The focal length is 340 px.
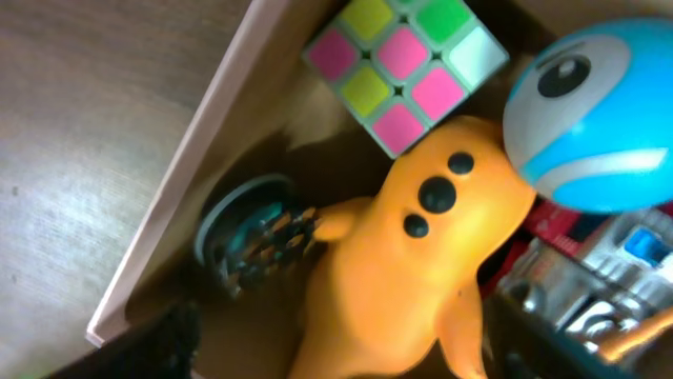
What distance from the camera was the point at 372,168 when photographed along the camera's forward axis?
0.644 ft

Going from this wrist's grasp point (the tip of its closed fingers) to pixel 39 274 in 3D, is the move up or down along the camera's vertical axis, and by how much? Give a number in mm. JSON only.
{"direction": "down", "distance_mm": 27}

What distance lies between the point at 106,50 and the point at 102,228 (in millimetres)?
116

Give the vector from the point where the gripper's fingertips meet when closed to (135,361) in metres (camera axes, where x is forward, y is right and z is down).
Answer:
(-0.027, -0.040, 0.000)

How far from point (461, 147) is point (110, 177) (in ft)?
0.707

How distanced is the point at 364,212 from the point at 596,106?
0.092m

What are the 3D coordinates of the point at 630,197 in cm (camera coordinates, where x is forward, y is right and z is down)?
(9.9, 8.7, 0.3)

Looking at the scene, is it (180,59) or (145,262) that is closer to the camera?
(145,262)

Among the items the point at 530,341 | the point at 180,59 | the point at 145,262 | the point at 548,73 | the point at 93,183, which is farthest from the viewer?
the point at 93,183

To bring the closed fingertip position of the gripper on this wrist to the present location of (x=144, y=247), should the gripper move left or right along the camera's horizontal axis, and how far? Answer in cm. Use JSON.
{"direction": "left", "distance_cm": 6.6}

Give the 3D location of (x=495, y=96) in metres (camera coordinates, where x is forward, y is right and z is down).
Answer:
(0.175, 0.084, -0.047)

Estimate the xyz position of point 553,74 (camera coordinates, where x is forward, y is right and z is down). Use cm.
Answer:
(10.2, 6.6, -3.4)

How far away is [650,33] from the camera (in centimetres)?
9.0

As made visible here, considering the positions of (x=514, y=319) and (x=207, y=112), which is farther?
(x=207, y=112)

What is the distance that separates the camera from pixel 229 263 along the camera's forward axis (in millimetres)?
154

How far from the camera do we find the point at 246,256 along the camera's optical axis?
154 mm

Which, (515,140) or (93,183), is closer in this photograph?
(515,140)

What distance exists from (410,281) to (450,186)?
0.044m

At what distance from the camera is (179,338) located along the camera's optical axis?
0.086 m

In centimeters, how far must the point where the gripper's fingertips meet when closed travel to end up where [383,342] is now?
6.6

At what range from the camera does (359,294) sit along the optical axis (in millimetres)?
151

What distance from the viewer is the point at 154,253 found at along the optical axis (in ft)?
0.416

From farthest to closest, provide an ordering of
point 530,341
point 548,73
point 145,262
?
point 145,262 > point 548,73 > point 530,341

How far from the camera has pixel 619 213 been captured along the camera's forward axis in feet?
0.386

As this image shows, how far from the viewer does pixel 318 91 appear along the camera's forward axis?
0.192 metres

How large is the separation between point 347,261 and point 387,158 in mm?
68

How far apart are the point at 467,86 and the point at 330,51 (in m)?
0.054
